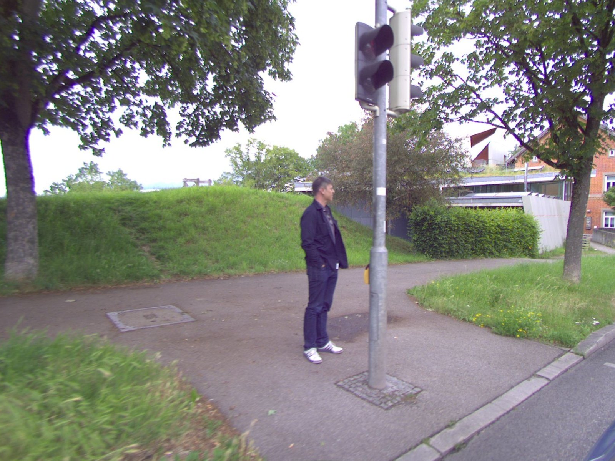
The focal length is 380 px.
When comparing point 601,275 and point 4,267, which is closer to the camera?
point 4,267

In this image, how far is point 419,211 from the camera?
549 inches

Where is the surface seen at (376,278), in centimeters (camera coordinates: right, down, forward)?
(156, 105, 858)

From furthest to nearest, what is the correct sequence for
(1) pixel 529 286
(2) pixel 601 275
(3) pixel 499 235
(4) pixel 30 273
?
(3) pixel 499 235 → (2) pixel 601 275 → (1) pixel 529 286 → (4) pixel 30 273

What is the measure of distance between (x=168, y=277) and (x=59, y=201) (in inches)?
168

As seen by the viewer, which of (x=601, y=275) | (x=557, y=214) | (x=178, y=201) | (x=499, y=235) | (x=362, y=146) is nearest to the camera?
(x=601, y=275)

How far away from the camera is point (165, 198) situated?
11.8 metres

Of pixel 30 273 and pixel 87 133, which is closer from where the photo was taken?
pixel 30 273

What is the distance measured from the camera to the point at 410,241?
53.8ft

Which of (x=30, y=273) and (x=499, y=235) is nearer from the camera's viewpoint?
(x=30, y=273)

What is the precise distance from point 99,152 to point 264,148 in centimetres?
4434

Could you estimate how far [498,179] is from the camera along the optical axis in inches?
1104

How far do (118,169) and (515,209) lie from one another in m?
72.3

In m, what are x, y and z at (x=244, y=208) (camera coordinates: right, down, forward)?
(-2.05, -0.69, 12.61)

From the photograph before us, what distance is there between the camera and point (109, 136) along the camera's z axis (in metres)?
10.0

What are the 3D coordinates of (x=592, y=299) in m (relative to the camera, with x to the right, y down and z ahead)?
(5.12, 1.19, 6.66)

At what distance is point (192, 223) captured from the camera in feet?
35.3

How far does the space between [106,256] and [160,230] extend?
2214mm

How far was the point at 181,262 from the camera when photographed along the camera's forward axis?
868 cm

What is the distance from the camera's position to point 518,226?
17.3 meters

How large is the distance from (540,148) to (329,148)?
9.36 meters

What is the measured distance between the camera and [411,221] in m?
14.1

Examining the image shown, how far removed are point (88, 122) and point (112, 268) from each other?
445cm
